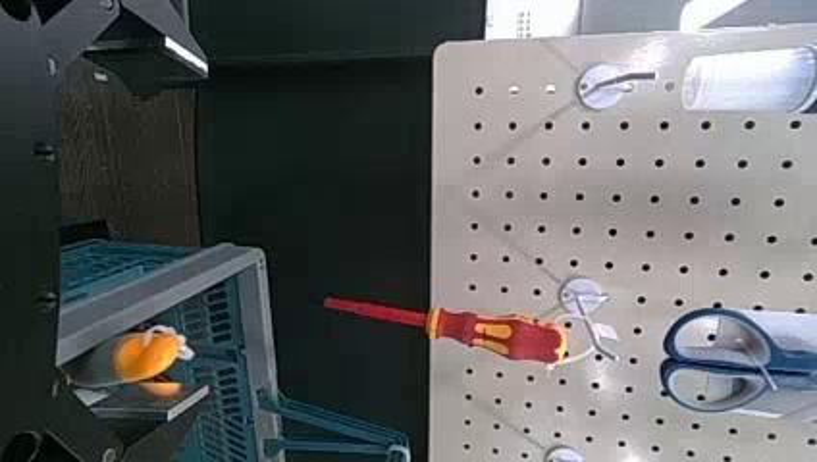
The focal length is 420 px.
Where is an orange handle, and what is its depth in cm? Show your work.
Location: (523, 339)
Endpoints: (426, 327), (566, 343)
Apparent span = √((566 - 426)² + (343 - 327)²) = 141 px
Physical span ≈ 10.0 cm
Distance from the camera = focal length · physical span / apparent span = 420 · 10.0 / 141 = 29.8 cm
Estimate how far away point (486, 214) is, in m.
0.372
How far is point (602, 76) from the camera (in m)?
0.325
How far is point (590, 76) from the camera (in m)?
0.327
